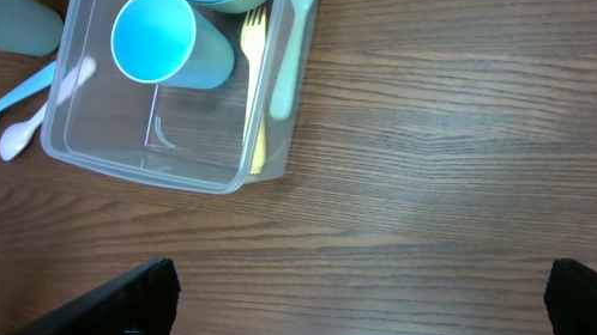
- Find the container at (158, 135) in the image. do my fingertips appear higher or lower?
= lower
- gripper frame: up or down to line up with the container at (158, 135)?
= down
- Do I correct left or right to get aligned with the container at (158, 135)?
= left
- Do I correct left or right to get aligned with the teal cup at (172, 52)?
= left
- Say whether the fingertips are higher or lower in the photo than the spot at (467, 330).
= higher
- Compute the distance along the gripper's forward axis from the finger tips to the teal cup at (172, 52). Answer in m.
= 0.281
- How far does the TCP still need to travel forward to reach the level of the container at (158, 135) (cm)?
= 29.1
